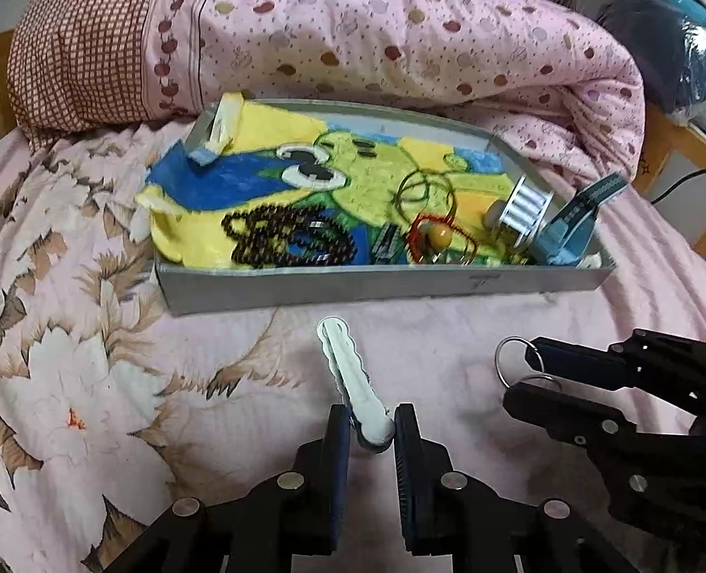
pixel (590, 373) distance from lens: 13.3 centimeters.
camera-to-pixel (219, 479) distance: 11.2 centimeters.
pixel (241, 48) depth value: 25.4 centimeters.
pixel (513, 205) range from camera: 23.2 centimeters.
lens-to-pixel (82, 283) distance: 16.2 centimeters.
pixel (434, 333) camera distance: 18.7 centimeters.
